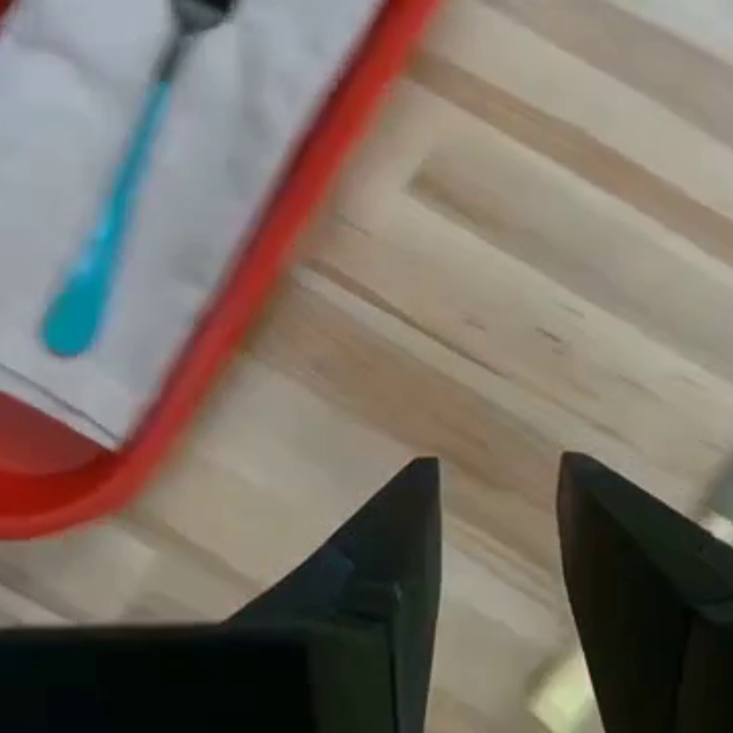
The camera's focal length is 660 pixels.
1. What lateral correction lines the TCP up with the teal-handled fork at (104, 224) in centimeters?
Left by 14.3cm.
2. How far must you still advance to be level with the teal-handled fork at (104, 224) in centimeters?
17.0cm.
